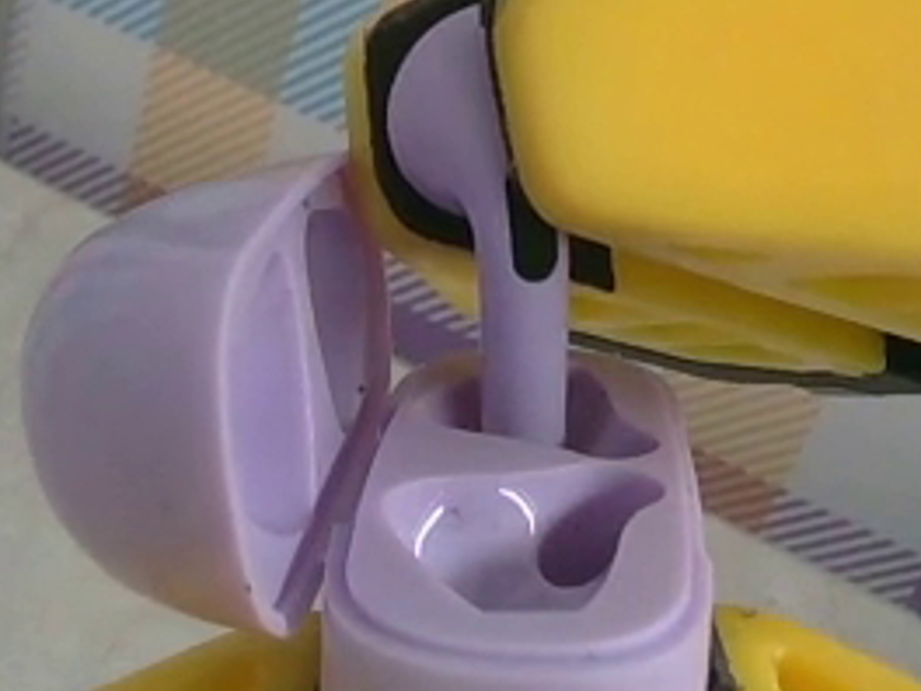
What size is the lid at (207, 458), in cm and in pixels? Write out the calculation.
Real span ≈ 2.4 cm
Opposite edges: (207, 186), (207, 619)
Span in the image = 619 - 186 = 433 px
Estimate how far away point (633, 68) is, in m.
0.085
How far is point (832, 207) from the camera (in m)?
0.085
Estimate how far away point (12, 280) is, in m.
0.699
